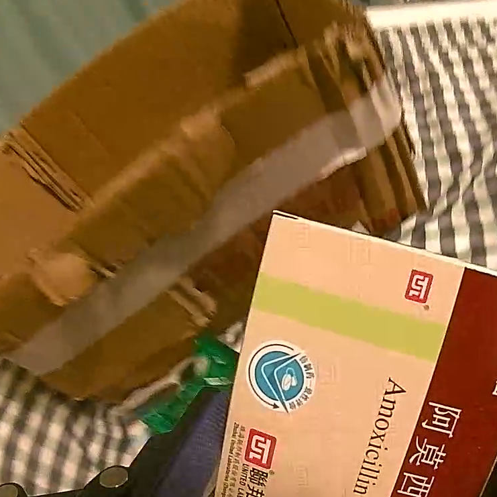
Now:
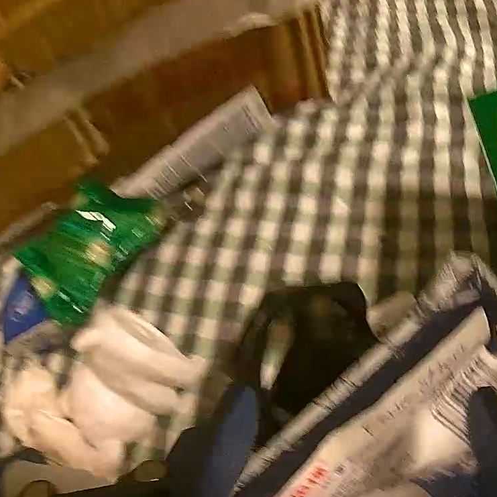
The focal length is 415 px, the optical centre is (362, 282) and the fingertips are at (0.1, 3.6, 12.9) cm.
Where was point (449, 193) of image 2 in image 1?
out of view
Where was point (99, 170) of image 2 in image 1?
[212, 326]
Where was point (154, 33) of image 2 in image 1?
[245, 194]
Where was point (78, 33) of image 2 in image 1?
[164, 214]
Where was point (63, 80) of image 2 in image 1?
[156, 258]
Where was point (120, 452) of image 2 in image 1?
out of view
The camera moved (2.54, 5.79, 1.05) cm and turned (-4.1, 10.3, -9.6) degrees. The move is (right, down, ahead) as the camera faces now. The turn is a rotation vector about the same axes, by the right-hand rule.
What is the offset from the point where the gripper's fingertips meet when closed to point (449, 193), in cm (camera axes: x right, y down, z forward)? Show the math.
Match in image 1: out of view, so can't triangulate
Estimated depth ≈ 22.5 cm
Right of the camera ≈ 4.9 cm
Down from the camera ≈ -5.0 cm
From the fingertips = (right, down, depth) - fingertips = (4.9, -5.0, 22.5) - (0.1, 3.6, 12.9) = (4.8, -8.6, 9.6) cm
Between the fingers? no
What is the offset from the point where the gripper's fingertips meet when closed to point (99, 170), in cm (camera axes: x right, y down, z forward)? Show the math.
Match in image 1: (212, 326)
Lens distortion: too large to triangulate
Estimated depth ≈ 20.5 cm
Right of the camera ≈ -15.8 cm
Down from the camera ≈ -6.7 cm
From the fingertips = (right, down, depth) - fingertips = (-15.8, -6.7, 20.5) - (0.1, 3.6, 12.9) = (-15.9, -10.3, 7.6) cm
Between the fingers? no
